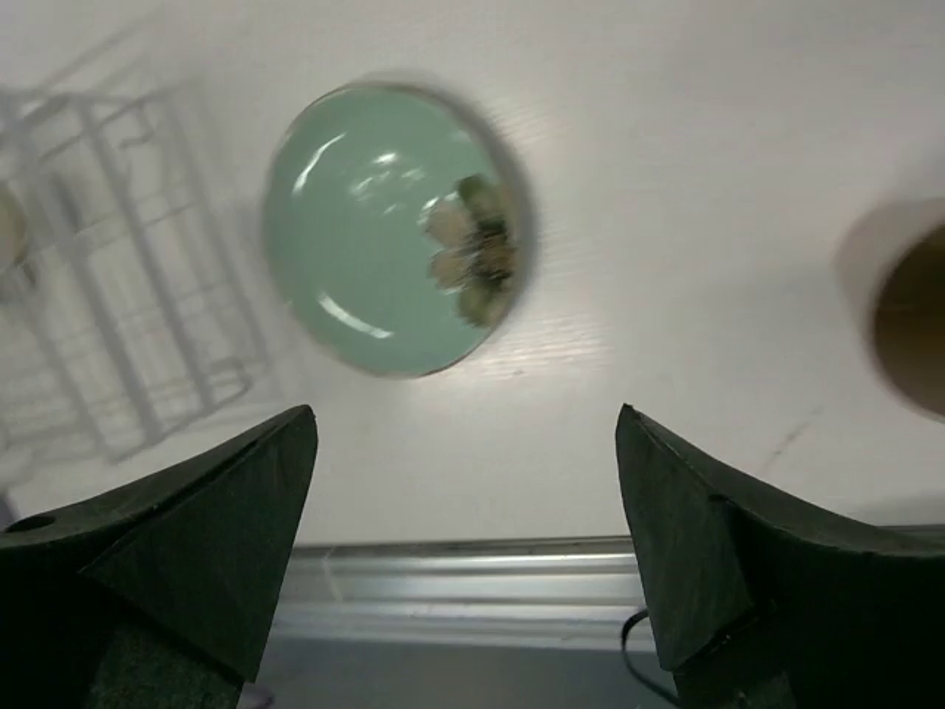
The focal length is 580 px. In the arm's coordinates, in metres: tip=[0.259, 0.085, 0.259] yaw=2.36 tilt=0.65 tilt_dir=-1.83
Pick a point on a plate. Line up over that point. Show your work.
Plate: pixel (392, 228)
Going straight down, the gripper lands at: (620, 265)
Error right in the picture ~ -0.160 m
Error up in the picture ~ 0.018 m
Picture right, in the arm's axes = (cos(yaw), sin(yaw)) = (cos(2.36), sin(2.36)) = (-0.710, 0.704)
Picture up, in the arm's axes = (-sin(yaw), cos(yaw)) = (-0.704, -0.710)
Move = error right * picture right + error up * picture up = -0.160 * (-0.710, 0.704) + 0.018 * (-0.704, -0.710) = (0.101, -0.125) m
New position = tip + move = (0.259, 0.085) + (0.101, -0.125) = (0.360, -0.040) m
Length of the move = sqrt(0.101**2 + (-0.125)**2) = 0.161 m
Lined up already (within 0.02 m)? 0.161 >= 0.02, so no
